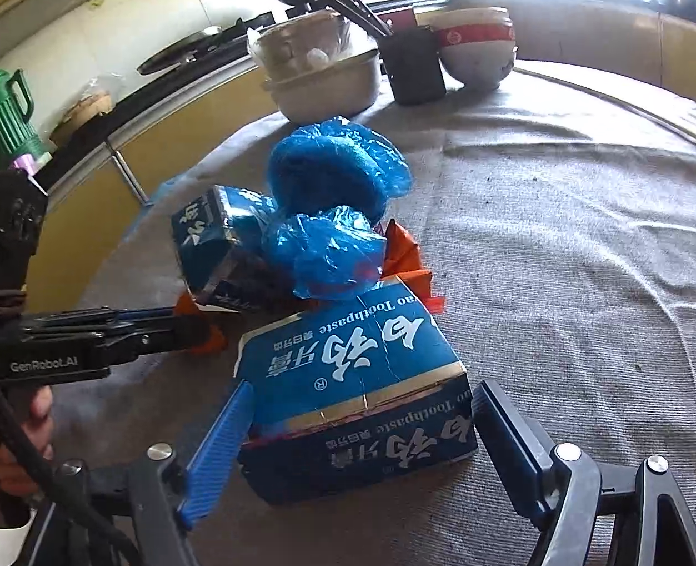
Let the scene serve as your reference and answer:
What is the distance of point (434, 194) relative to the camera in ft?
0.780

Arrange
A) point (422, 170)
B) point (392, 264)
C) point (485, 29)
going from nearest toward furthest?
point (392, 264) → point (422, 170) → point (485, 29)

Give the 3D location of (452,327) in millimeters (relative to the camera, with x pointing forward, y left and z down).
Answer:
(158, -50, 21)

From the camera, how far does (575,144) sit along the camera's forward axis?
0.234m

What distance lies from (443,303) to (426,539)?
10.8 centimetres

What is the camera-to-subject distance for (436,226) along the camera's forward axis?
0.699 feet

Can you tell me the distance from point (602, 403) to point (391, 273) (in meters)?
0.115

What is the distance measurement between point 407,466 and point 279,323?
0.255 ft

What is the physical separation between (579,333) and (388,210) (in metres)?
0.154

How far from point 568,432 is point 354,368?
0.090 m

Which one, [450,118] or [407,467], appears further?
[450,118]

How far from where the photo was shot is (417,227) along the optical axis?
21.8cm

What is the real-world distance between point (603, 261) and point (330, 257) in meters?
0.150

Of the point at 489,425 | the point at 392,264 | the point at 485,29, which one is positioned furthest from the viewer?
the point at 485,29

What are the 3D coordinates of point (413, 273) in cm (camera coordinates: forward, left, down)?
(15.7, -3.0, -0.4)

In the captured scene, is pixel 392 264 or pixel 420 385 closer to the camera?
pixel 420 385

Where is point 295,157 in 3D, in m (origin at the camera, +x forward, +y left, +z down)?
(0.163, 0.027, -0.063)

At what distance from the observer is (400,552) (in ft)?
0.312

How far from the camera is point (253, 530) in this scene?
11.5 centimetres

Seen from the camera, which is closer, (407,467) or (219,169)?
(407,467)

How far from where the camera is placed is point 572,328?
0.440 feet

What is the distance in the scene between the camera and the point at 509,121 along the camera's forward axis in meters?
0.292

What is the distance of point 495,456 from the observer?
86mm
